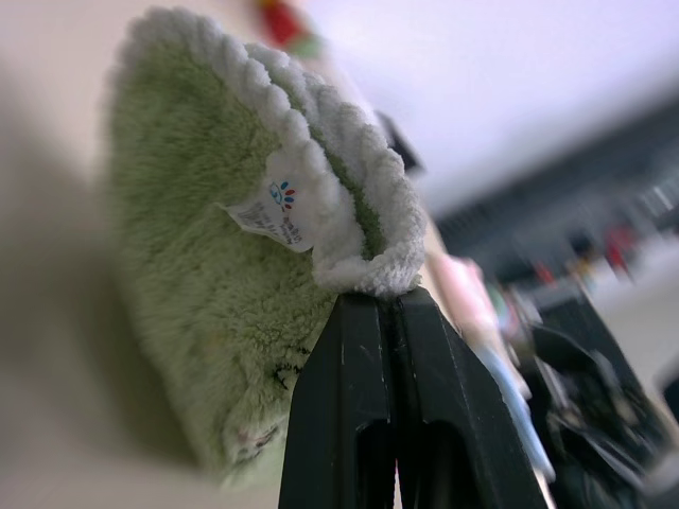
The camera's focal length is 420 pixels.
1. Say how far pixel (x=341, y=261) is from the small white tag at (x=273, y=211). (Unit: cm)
about 3.5 centimeters
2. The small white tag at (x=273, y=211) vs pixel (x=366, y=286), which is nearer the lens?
pixel (x=366, y=286)
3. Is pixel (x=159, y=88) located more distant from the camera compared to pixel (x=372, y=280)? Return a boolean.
true
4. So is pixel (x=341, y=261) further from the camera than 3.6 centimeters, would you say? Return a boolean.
true
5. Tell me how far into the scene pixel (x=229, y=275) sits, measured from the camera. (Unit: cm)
about 12.0 centimeters
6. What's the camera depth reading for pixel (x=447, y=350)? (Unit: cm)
about 6.7 centimeters
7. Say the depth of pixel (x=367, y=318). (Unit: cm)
about 7.4 centimeters
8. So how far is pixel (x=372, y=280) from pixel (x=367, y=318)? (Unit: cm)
about 0.9 centimeters
